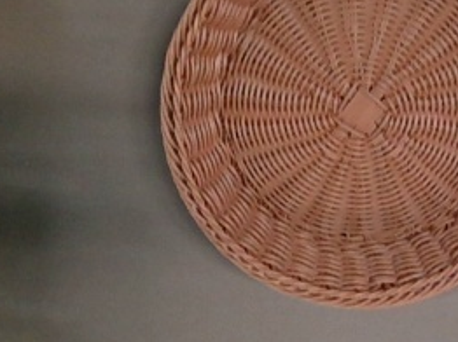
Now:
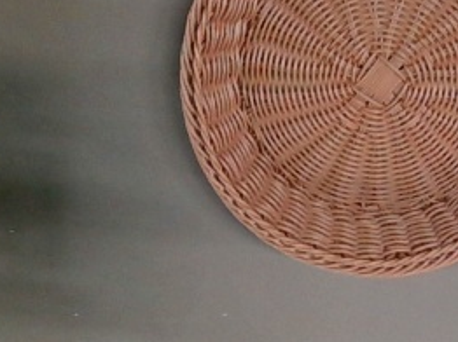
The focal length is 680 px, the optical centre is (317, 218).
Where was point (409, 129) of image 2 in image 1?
[393, 159]
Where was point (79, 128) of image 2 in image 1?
[62, 163]
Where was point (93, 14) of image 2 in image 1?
[74, 50]
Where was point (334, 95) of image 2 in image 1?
[316, 126]
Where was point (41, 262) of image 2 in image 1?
[25, 298]
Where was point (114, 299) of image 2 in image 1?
[100, 333]
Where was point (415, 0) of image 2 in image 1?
[394, 31]
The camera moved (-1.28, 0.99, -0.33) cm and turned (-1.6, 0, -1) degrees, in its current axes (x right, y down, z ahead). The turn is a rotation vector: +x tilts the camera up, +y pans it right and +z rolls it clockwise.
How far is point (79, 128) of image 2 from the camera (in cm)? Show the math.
Match in image 1: (62, 163)
Lens distortion: small
Without the rotation = (62, 163) rotated by (1.6, 0, 1) degrees = (62, 139)
Parallax in x = 62 - 79 = -17 px
Pixels from centre = 62 - 317 = -255 px
Depth = (focal length * move right - pixels from centre * move ahead) / parallax = (680 * (-1.28) - (-255) * (-0.33)) / (-17) = (-870.4 - 84.15) / (-17) = -954.55 / (-17) = 56.1 cm
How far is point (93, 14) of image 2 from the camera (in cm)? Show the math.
Match in image 1: (74, 50)
Lens distortion: small
Without the rotation = (74, 50) rotated by (1.6, 0, 1) degrees = (75, 25)
Parallax in x = 75 - 93 = -18 px
Pixels from centre = 75 - 317 = -242 px
Depth = (focal length * move right - pixels from centre * move ahead) / parallax = (680 * (-1.28) - (-242) * (-0.33)) / (-18) = (-870.4 - 79.86) / (-18) = -950.26 / (-18) = 52.8 cm
